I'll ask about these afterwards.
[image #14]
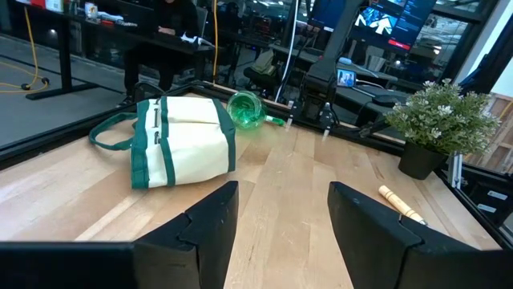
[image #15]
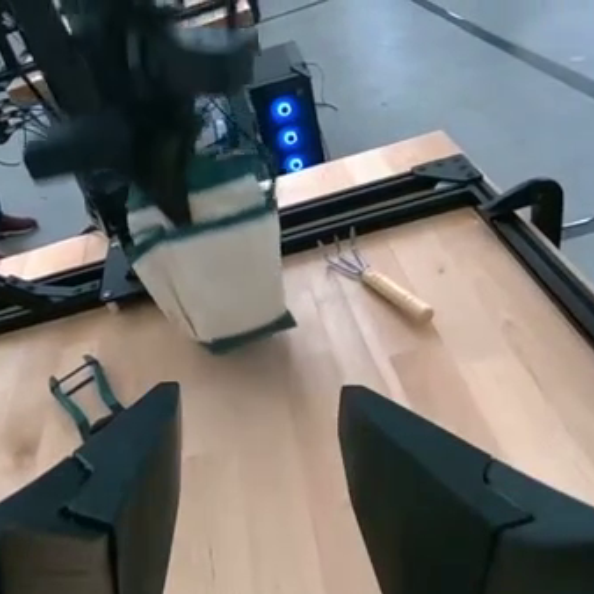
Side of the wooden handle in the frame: right.
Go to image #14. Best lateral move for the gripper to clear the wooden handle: left.
